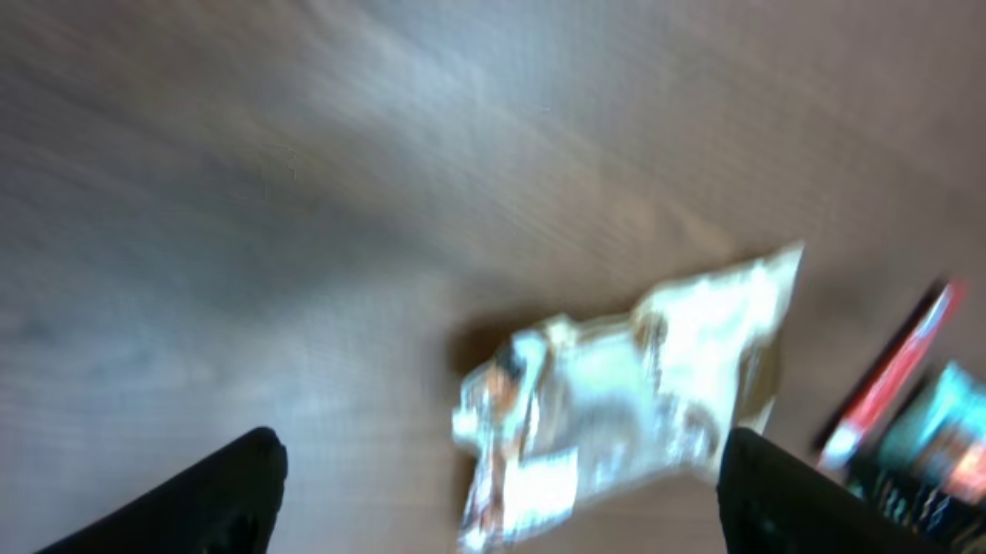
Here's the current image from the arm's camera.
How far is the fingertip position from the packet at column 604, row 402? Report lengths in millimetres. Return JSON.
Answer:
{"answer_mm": 189}
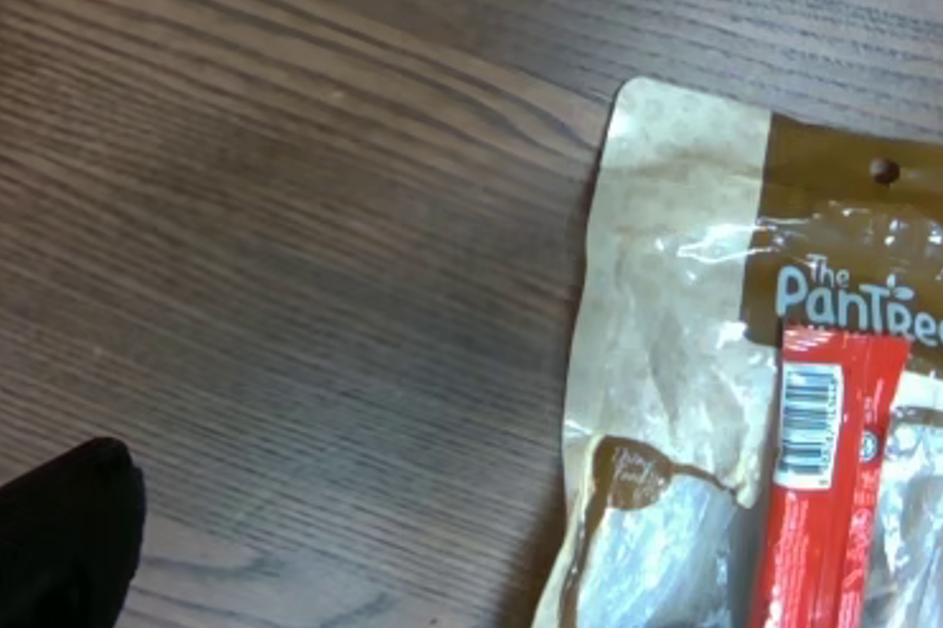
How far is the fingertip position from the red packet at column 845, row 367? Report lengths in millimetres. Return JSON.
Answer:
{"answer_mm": 139}
